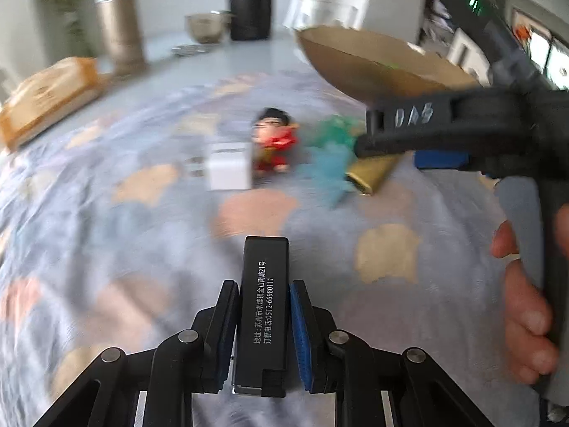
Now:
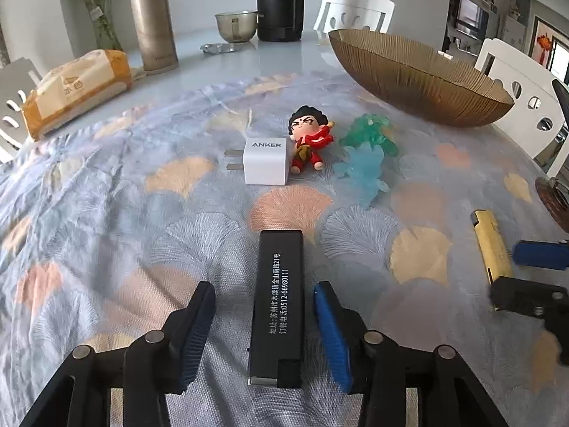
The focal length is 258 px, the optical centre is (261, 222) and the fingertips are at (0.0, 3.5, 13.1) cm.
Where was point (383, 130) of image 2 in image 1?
[348, 130]
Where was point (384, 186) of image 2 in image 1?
[349, 186]
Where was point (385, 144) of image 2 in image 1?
[350, 143]
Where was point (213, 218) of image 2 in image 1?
[180, 226]
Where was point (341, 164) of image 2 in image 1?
[306, 165]
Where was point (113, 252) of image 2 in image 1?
[87, 264]
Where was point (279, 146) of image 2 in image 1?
[243, 150]
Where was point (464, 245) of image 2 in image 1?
[433, 240]
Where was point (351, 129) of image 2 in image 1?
[316, 129]
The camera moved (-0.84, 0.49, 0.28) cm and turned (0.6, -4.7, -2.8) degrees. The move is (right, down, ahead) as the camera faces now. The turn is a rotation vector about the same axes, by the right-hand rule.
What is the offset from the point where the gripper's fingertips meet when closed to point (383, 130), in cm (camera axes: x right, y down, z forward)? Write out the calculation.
In image 1: (348, 130)
Lens distortion: too large to triangulate
Estimated depth ≈ 20.4 cm
Right of the camera ≈ 11.0 cm
Down from the camera ≈ -8.3 cm
From the fingertips = (right, down, depth) - fingertips = (11.0, -8.3, 20.4) - (0.0, 3.5, 13.1) = (11.0, -11.8, 7.3) cm
If I closed now, would that point be between the fingertips? no
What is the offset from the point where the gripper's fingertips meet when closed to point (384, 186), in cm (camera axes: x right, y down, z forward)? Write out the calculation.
In image 1: (349, 186)
Lens distortion: too large to triangulate
Estimated depth ≈ 15.8 cm
Right of the camera ≈ 8.2 cm
Down from the camera ≈ -2.4 cm
From the fingertips = (right, down, depth) - fingertips = (8.2, -2.4, 15.8) - (0.0, 3.5, 13.1) = (8.2, -5.9, 2.7) cm
If I closed now, would that point be between the fingertips? no
